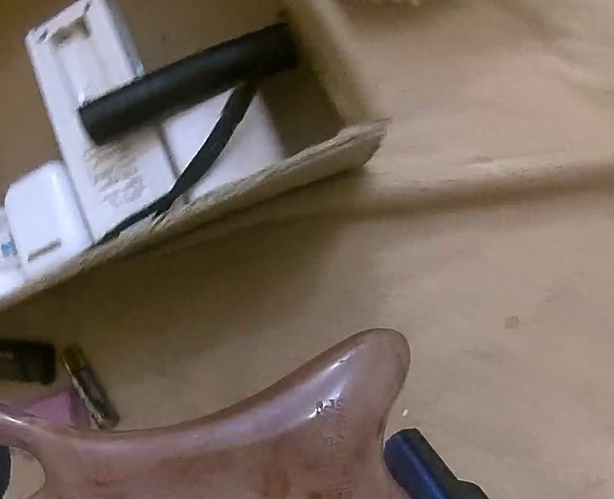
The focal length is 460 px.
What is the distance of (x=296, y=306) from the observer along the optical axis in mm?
164

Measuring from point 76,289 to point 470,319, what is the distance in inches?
6.35

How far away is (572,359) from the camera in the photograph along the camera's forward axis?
136 millimetres

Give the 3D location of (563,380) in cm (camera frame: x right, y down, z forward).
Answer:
(8.9, 4.0, 13.5)

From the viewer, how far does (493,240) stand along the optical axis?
15.3 centimetres

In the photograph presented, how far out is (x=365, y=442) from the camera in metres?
0.088

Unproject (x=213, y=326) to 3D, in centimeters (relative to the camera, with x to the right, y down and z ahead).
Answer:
(-3.4, 2.9, 16.8)

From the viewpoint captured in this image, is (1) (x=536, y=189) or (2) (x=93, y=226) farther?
(2) (x=93, y=226)

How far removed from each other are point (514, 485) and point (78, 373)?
17.5 cm

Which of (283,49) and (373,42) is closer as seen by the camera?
(283,49)

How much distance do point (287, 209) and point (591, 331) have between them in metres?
0.119

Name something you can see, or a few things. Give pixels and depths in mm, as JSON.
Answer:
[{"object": "pink comb", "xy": [203, 467], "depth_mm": 84}]

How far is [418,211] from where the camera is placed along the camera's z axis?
0.162m

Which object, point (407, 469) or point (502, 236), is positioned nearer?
point (407, 469)

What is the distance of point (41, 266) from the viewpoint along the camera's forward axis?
0.180 m

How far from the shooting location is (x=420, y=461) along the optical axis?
9.3cm

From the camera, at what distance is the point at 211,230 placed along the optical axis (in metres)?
0.175

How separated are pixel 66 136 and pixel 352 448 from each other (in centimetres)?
16.8
